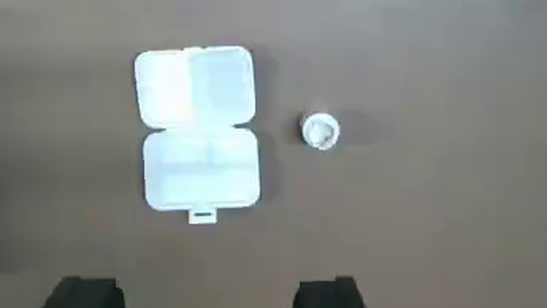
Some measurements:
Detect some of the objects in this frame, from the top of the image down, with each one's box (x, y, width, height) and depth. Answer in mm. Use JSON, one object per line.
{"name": "small white plastic case", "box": [135, 46, 125, 178], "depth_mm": 593}
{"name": "white bottle cap", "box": [300, 111, 39, 40], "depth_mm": 572}

